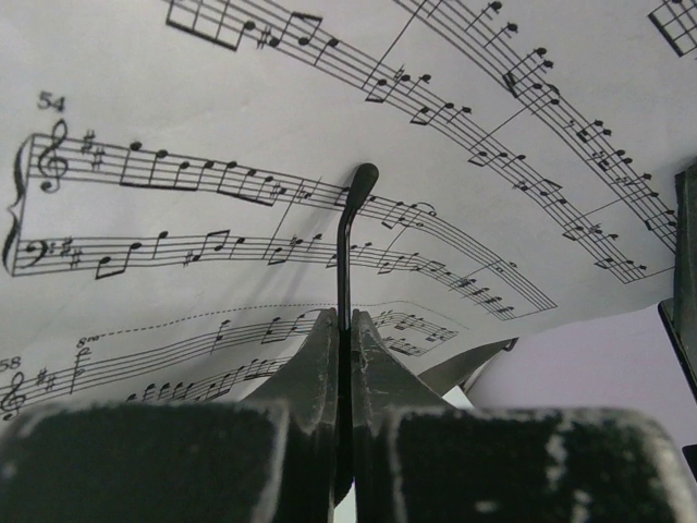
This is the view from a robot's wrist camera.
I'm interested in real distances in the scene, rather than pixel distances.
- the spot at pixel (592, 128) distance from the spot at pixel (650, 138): 0.6 in
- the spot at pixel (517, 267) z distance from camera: 6.5 in
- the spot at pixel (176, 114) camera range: 3.6 in
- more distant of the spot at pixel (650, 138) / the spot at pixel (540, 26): The spot at pixel (650, 138)
